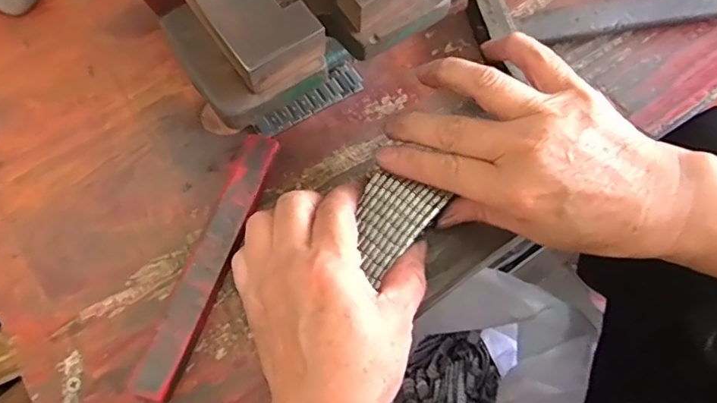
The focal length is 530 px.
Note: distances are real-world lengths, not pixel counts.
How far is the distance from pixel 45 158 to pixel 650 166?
33.6cm

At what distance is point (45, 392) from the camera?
27.5 centimetres

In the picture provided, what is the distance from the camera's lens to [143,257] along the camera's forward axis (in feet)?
0.984

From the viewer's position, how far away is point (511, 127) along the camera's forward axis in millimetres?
266

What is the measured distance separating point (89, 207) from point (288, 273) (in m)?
0.143

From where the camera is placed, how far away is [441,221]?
0.989ft

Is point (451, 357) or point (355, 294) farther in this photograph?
point (451, 357)

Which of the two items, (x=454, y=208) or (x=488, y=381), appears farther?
(x=488, y=381)

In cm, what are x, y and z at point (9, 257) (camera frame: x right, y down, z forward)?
(-20.1, 3.2, 29.8)

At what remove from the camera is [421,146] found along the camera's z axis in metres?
0.288

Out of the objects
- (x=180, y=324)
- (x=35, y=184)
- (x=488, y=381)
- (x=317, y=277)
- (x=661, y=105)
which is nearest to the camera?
(x=317, y=277)

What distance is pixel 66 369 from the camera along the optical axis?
11.03 inches

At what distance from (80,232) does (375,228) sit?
17.2 cm

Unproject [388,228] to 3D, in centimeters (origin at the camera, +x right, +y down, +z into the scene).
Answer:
(1.6, 1.4, 29.3)

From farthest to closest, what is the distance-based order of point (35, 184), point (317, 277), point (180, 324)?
point (35, 184), point (180, 324), point (317, 277)

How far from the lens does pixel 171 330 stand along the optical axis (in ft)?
0.901

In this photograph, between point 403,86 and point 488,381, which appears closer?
point 403,86

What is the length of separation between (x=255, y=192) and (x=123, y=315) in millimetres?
98

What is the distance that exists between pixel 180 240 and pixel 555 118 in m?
0.211

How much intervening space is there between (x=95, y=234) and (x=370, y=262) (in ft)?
0.527

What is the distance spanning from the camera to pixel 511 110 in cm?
26.8

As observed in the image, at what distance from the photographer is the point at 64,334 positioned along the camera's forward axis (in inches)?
11.26

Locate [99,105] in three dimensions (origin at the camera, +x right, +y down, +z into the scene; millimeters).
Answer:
(-167, -62, 332)
